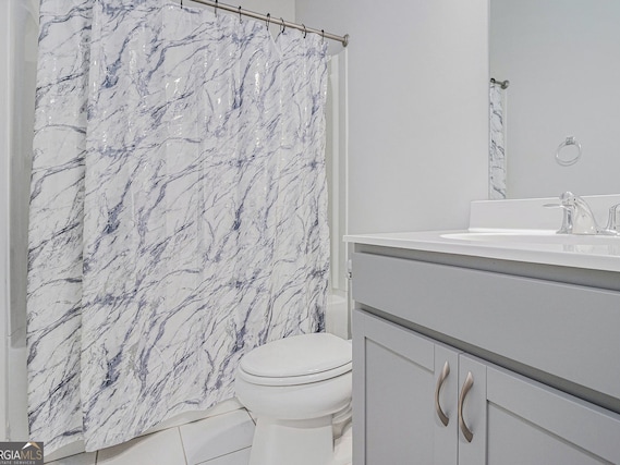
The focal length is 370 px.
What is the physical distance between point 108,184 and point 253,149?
1.99ft

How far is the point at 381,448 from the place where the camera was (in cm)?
88

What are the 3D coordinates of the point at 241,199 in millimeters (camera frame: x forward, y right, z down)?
(1659, -308, -147)

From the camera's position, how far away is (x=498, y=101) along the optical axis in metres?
1.24

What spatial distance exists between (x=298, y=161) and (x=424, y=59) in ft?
2.32

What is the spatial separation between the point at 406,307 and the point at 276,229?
103 cm

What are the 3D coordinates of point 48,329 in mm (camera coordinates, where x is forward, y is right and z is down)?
(1346, -937, 348)

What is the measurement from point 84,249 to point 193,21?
1036 millimetres

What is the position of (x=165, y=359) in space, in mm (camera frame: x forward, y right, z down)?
(1527, -595, 525)

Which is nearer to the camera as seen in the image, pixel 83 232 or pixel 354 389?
pixel 354 389

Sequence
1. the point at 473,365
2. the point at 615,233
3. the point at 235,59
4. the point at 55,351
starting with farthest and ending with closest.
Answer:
1. the point at 235,59
2. the point at 55,351
3. the point at 615,233
4. the point at 473,365

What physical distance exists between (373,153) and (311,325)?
887 mm

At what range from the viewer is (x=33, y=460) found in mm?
1301

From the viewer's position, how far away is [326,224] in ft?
5.99

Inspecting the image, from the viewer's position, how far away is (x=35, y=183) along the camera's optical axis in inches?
51.8

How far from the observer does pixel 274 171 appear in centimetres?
173

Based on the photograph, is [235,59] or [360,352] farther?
[235,59]

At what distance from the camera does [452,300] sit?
2.25 ft

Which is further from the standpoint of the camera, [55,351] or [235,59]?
[235,59]

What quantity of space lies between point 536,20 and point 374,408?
126cm

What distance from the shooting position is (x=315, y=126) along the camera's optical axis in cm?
182

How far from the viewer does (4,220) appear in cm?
127

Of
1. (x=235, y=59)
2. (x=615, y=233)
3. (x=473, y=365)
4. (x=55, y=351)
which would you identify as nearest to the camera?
(x=473, y=365)
